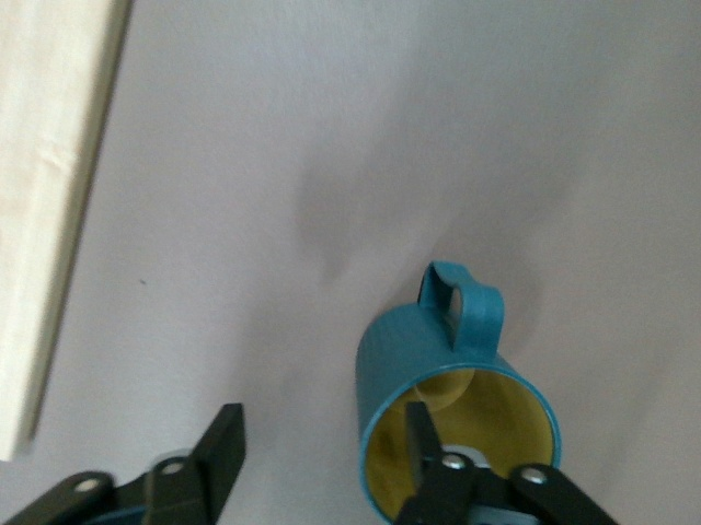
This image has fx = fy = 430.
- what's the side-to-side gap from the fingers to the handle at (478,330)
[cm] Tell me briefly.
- For the handle at (478,330): 6 centimetres right.
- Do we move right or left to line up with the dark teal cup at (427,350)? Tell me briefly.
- Should be right.
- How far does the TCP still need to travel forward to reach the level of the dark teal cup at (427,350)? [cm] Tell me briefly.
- Still 1 centimetre.
